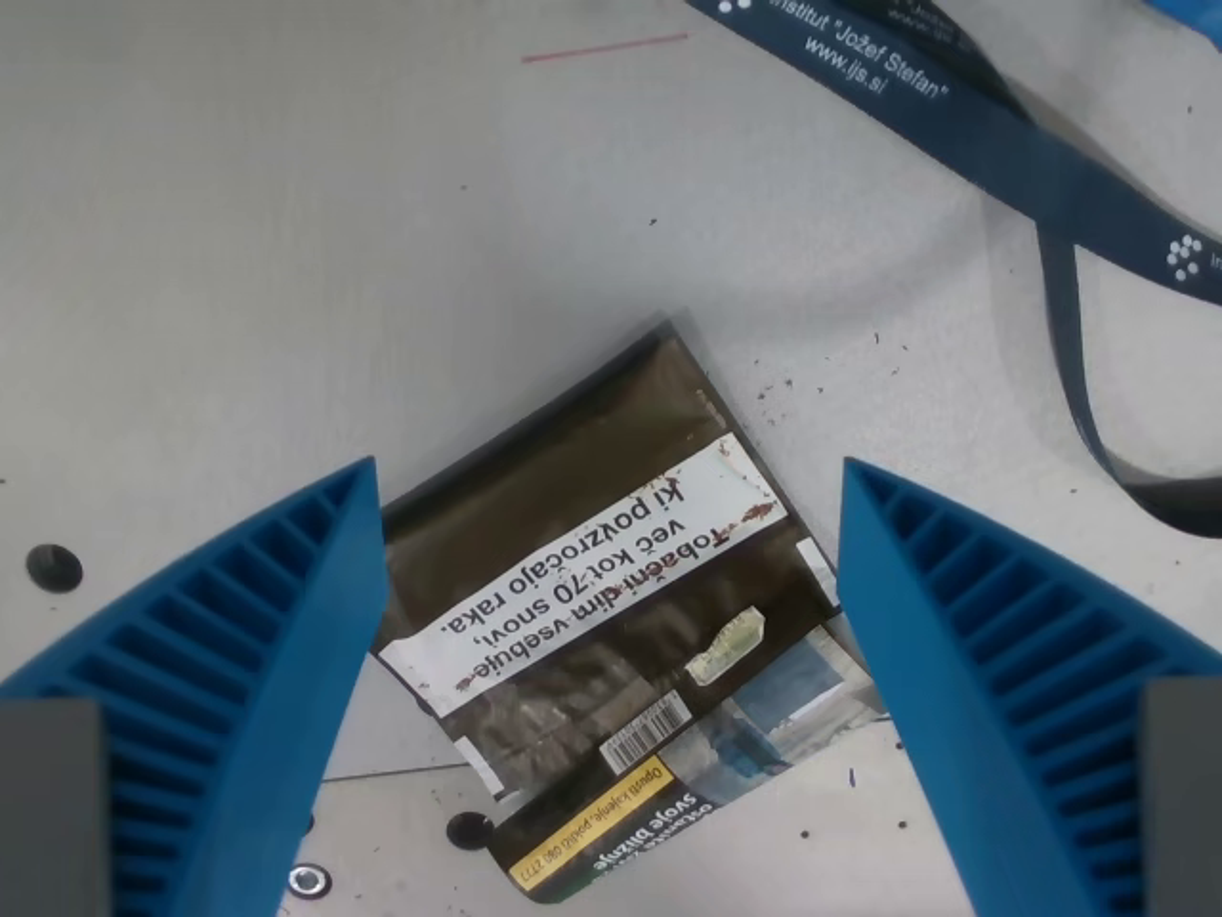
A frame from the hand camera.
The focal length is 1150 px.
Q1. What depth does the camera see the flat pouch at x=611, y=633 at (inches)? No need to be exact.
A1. 15

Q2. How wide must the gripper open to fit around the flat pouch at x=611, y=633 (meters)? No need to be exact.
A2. 0.14

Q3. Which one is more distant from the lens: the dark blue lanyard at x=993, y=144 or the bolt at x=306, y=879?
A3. bolt

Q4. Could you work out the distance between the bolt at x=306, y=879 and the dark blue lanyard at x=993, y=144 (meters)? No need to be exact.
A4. 0.35

